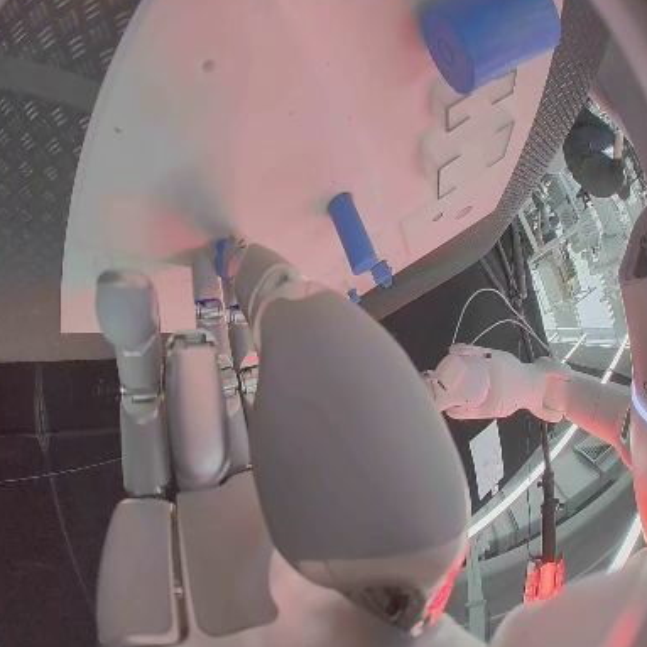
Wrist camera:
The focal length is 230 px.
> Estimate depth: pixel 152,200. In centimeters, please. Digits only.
8.1
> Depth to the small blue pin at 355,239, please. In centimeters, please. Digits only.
12.6
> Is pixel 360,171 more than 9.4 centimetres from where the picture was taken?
Yes.
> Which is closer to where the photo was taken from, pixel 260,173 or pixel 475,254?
pixel 260,173
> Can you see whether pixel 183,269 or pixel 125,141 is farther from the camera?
pixel 183,269
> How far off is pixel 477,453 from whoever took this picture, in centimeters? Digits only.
96.7
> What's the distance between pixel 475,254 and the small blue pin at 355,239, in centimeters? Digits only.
57.5
